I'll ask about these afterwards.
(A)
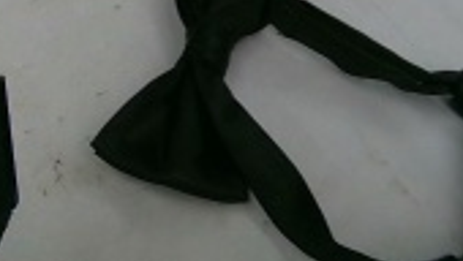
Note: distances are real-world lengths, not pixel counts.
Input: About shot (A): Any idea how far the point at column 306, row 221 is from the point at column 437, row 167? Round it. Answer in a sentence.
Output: The 3D distance between the point at column 306, row 221 and the point at column 437, row 167 comes to 5 cm.
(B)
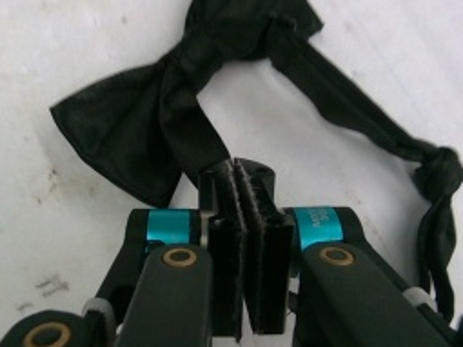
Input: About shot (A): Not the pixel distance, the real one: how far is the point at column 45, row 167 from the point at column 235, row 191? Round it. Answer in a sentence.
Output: The straight-line distance between the point at column 45, row 167 and the point at column 235, row 191 is 6 cm.
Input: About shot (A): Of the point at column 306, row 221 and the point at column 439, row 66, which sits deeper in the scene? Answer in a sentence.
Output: Of the point at column 306, row 221 and the point at column 439, row 66, the more distant from the viewpoint is the point at column 439, row 66.
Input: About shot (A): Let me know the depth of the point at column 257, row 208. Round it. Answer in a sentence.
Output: The point at column 257, row 208 sits 18 cm from the camera.
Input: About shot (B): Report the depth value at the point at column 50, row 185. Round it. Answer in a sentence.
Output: In camera coordinates, the point at column 50, row 185 has a depth of 12 cm.
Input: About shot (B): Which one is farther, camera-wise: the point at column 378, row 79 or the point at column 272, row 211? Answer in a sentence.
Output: From the camera's viewpoint, the farther of the point at column 378, row 79 and the point at column 272, row 211 is the point at column 378, row 79.
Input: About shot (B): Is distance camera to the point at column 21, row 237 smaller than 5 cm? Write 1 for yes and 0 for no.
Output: 0
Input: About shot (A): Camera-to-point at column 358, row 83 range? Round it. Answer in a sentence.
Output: Relative to the camera, the point at column 358, row 83 sits at a depth of 20 cm.
